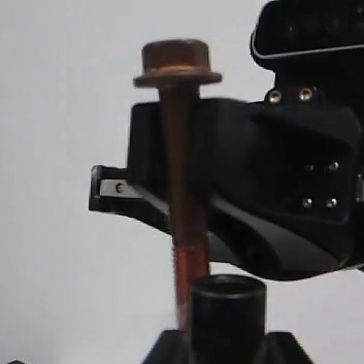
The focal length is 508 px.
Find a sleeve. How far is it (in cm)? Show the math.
Location: (227, 352)
Edge pixels: (192, 356), (260, 356)
Span in pixels = 260 - 192 = 68 px
Physical span ~ 1.4 cm
Distance from the camera = focal length * physical span / span in pixels = 508 * 1.4 / 68 = 10.5 cm
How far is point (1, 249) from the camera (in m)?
0.841
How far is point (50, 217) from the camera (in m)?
0.799
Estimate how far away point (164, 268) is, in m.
0.752
